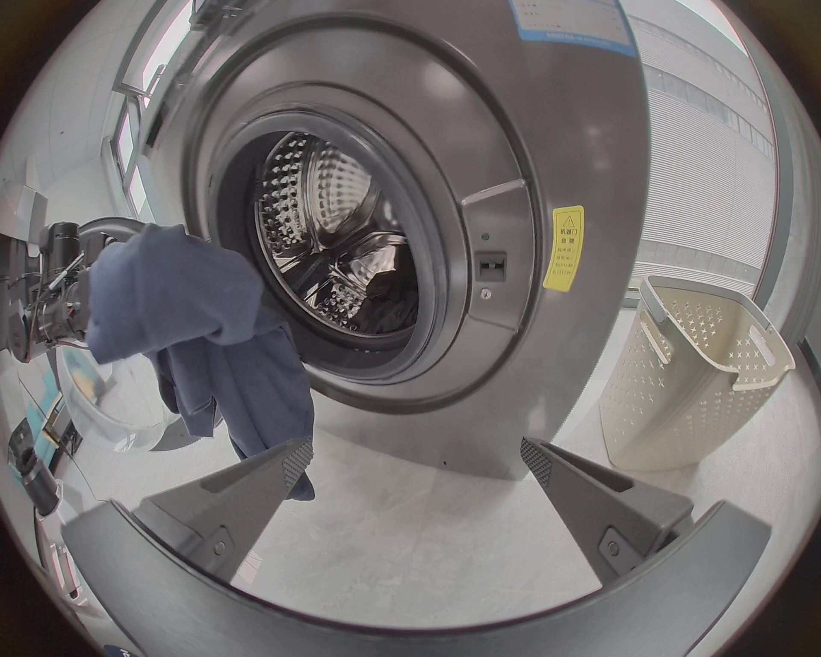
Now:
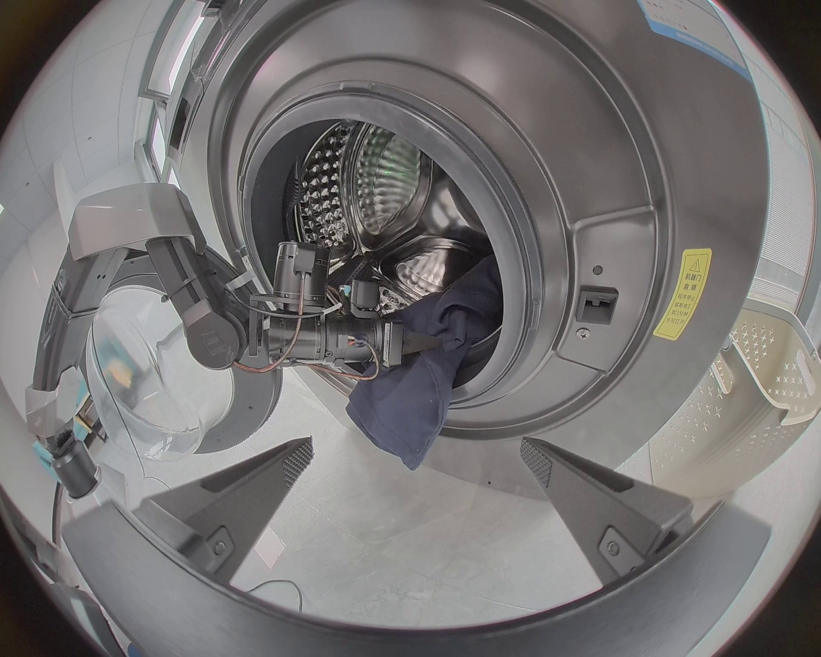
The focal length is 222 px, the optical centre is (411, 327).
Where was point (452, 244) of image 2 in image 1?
[401, 240]
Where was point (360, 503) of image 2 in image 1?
[325, 495]
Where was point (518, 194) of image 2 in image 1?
[416, 182]
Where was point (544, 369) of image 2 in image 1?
[461, 331]
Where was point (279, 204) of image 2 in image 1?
[241, 201]
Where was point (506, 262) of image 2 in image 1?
[413, 236]
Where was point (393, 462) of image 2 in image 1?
[354, 452]
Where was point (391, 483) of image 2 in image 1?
[353, 473]
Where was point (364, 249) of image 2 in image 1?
[322, 247]
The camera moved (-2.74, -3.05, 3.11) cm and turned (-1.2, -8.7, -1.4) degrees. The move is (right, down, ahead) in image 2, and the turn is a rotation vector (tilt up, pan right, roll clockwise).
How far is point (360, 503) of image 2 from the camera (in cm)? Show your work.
In image 1: (325, 495)
Lens distortion: too large to triangulate
Depth by eye ≈ 43.9 cm
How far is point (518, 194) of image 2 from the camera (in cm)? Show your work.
In image 1: (416, 182)
Lens distortion: too large to triangulate
Depth by eye ≈ 9.2 cm
